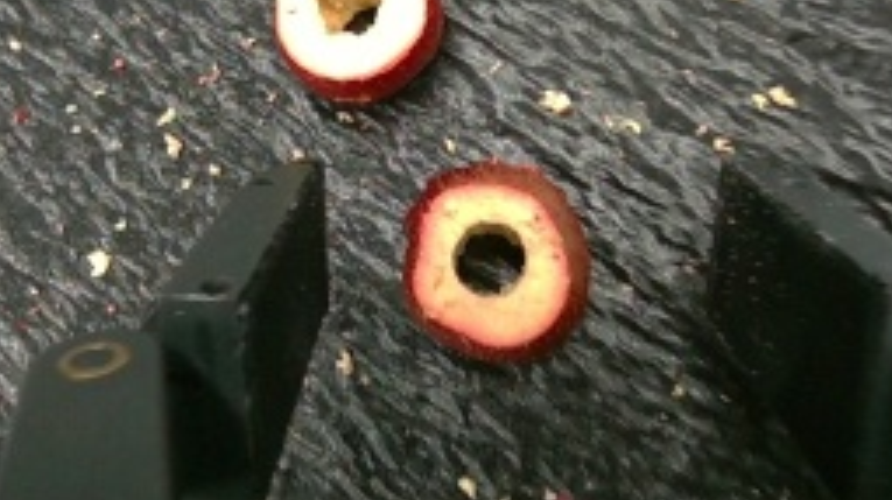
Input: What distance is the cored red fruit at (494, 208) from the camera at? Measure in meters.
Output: It's roughly 0.114 m from the lens.
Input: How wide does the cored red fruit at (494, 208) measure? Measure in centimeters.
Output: Somewhere near 2.7 cm.
